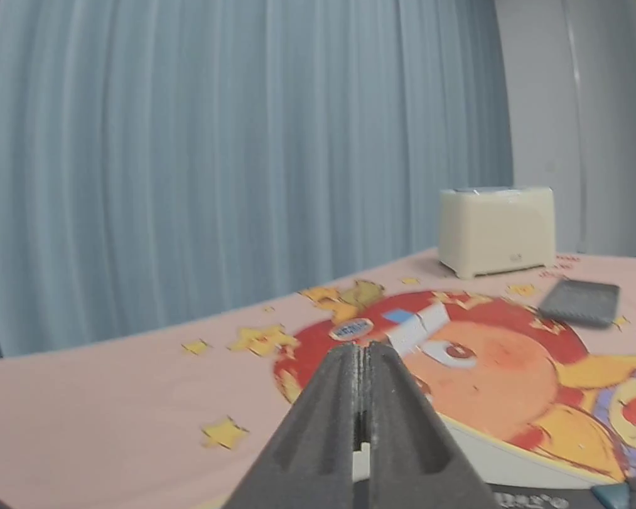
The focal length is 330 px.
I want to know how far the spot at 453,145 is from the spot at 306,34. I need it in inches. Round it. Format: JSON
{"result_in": 45}
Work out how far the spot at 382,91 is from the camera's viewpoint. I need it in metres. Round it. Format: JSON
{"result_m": 1.32}
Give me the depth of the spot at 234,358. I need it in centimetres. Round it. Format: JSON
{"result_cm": 37}
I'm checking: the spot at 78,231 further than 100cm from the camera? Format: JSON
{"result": false}
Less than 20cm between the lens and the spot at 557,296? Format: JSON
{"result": false}
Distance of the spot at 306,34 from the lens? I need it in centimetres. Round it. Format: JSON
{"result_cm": 103}
